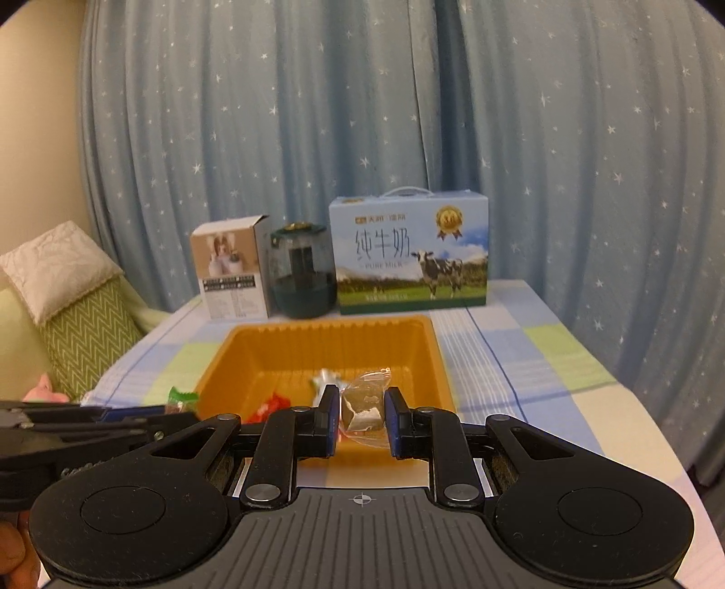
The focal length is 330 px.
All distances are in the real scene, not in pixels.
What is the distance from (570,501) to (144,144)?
4.742 feet

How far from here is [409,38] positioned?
0.547 meters

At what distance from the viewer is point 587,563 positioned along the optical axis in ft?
0.108

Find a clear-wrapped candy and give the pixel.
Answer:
(365,398)

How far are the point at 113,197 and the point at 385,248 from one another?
1.294 metres

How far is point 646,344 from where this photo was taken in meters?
0.731

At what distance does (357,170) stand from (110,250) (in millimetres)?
1192

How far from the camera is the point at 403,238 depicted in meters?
0.566

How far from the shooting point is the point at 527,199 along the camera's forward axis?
67.7 centimetres

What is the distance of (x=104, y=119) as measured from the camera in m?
0.951

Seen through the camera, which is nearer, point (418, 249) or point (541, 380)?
point (541, 380)

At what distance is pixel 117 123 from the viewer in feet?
3.190

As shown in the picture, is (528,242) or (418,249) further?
(528,242)

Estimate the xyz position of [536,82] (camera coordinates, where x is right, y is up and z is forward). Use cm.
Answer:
(38.5, 51.0, 54.4)

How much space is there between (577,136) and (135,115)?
1.424 metres

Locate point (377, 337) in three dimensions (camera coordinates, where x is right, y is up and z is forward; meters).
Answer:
(0.021, -0.031, 0.442)

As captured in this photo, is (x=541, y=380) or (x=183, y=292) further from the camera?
(x=183, y=292)

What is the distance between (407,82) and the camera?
1.938ft
